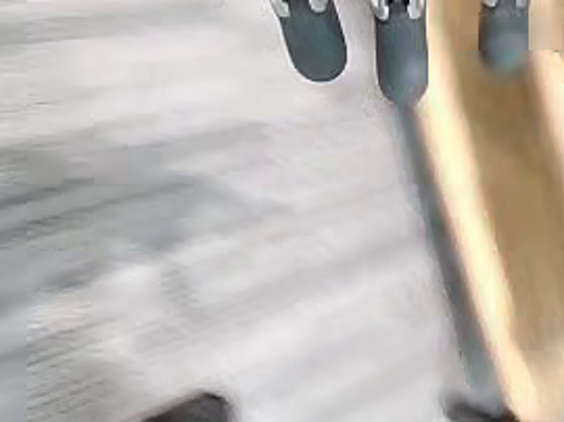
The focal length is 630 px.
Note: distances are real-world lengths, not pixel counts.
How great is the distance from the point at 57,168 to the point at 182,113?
108 millimetres

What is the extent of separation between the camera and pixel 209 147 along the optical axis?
2.000ft

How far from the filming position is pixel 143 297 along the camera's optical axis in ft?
1.938

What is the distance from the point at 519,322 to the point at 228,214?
296 mm

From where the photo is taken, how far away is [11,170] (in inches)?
22.02

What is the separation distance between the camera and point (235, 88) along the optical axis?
2.029 feet

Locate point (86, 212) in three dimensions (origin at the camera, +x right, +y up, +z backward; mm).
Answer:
(-153, 1, -576)

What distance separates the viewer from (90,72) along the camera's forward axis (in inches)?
22.71

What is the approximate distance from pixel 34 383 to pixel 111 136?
0.665 ft

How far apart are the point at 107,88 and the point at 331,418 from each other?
14.76 inches

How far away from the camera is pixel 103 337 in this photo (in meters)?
0.580

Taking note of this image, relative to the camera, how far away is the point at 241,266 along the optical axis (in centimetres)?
62.0

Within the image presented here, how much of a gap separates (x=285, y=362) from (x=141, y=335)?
13.4cm

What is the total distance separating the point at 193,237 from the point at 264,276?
7.7 cm

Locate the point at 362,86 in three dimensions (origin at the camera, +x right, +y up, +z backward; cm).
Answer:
(8.6, 13.3, -66.6)

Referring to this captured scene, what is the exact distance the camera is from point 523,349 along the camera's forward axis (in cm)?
58.1

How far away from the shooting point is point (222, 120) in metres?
0.614

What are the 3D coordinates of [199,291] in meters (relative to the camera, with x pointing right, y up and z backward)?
(-0.068, -0.072, -0.607)
